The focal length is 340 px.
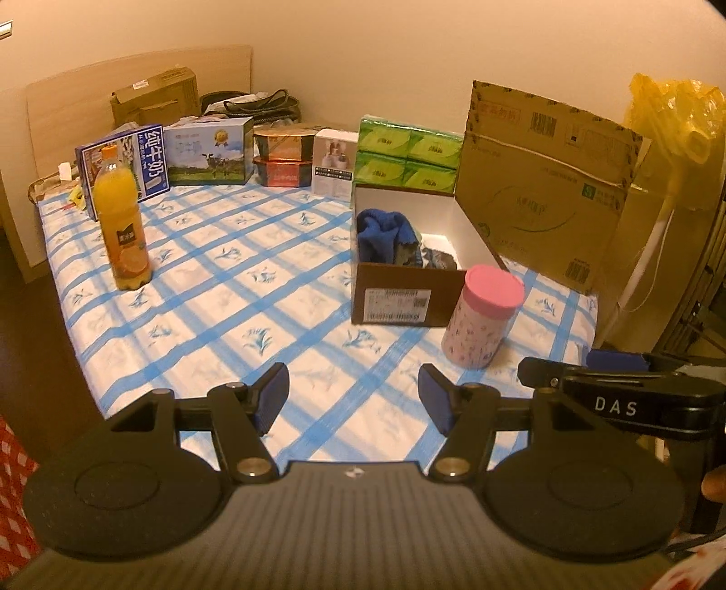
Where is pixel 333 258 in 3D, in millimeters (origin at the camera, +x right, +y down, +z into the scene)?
(-41, -61, 703)

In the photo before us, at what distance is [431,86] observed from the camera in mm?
1174

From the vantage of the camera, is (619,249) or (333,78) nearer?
(619,249)

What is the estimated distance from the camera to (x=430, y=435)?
0.398 meters

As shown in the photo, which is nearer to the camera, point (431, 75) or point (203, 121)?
point (203, 121)

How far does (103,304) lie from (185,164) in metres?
0.612

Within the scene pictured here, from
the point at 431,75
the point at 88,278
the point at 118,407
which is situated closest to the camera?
the point at 118,407

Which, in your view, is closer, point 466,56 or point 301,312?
point 301,312

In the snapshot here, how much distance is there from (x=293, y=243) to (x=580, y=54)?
3.722 ft

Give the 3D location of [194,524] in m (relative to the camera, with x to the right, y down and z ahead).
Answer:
(-0.026, 0.039, 0.041)

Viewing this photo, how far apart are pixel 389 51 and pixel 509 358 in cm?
133.2

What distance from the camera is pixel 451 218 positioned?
2.570 ft

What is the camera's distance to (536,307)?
624mm

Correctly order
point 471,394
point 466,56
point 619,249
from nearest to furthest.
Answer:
point 471,394
point 619,249
point 466,56

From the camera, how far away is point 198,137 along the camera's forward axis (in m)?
0.901

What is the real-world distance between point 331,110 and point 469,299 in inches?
56.64

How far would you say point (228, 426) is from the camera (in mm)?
76

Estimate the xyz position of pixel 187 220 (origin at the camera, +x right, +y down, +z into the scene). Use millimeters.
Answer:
(-429, -173, 792)

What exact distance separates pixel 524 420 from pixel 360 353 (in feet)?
1.387

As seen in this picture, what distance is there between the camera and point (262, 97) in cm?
152.9

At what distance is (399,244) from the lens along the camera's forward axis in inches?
24.96

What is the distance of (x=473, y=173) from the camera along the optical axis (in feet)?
2.410

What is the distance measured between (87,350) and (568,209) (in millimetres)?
969
